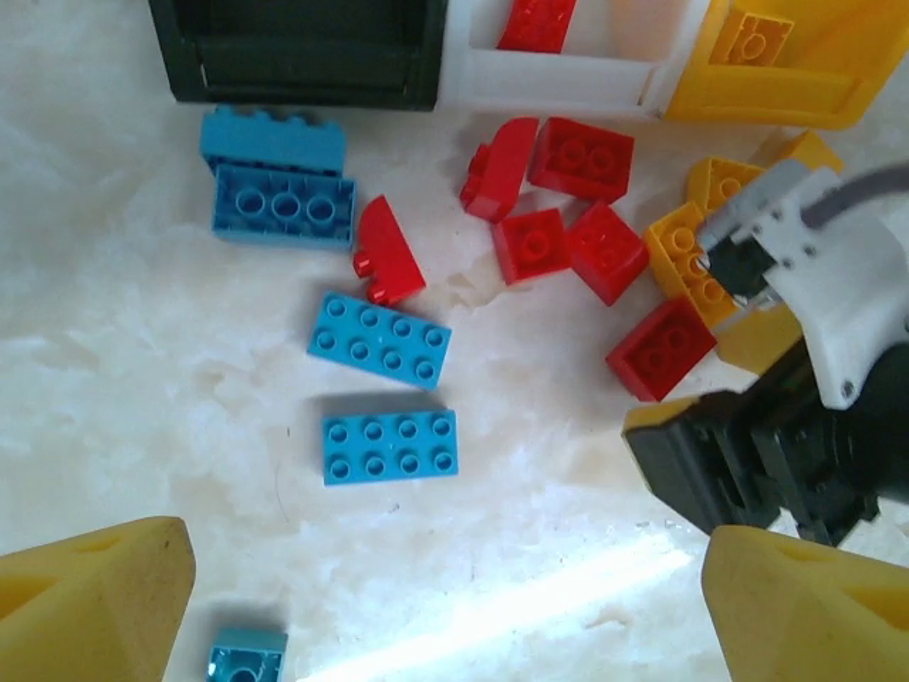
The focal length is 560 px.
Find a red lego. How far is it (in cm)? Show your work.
Position in the image: (671, 341)
Edges: (626, 386), (698, 314)
Apparent span = sqrt((698 - 626)^2 + (386 - 314)^2) = 102 px
Real span ≈ 5.4 cm
Distance = focal length * real span / apparent span = 560 * 5.4 / 102 = 29.6 cm
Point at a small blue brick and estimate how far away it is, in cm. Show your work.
Position in the image: (367, 448)
Edges: (324, 451), (456, 444)
Apparent span = sqrt((456 - 324)^2 + (451 - 444)^2) = 132 px
Real span ≈ 6.2 cm
Distance = focal length * real span / apparent span = 560 * 6.2 / 132 = 26.3 cm
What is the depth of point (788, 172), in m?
0.193
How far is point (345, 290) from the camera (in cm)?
28.5
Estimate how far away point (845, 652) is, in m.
0.063
